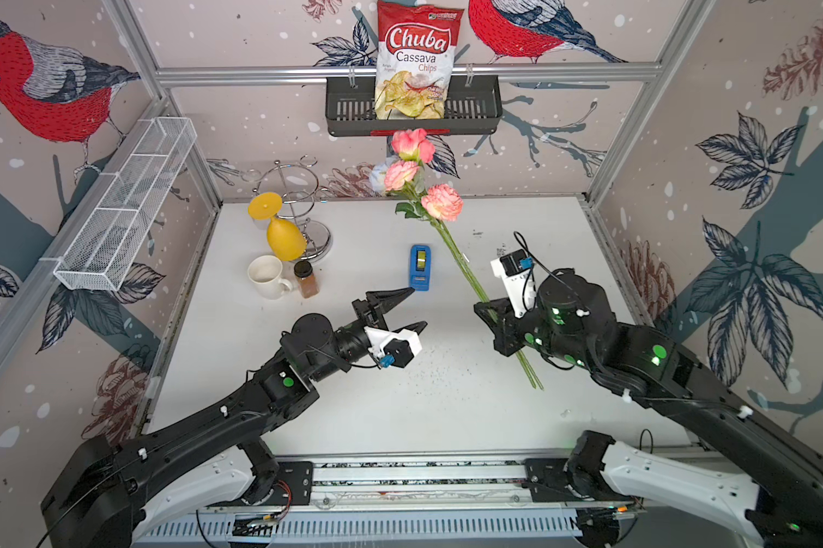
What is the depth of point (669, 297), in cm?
94.4
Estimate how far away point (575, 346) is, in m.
0.505
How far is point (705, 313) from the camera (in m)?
0.841
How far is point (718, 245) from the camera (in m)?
0.795
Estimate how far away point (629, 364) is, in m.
0.449
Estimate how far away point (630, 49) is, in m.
0.929
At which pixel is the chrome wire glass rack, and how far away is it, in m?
(295, 180), 1.225 m
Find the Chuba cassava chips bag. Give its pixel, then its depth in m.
(414, 67), 0.863 m
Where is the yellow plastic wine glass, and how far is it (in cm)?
(285, 240), 92.1 cm
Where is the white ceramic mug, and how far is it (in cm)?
(265, 272), 99.1 cm
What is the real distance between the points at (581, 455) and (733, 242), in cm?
50.2
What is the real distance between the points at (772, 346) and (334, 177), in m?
1.058
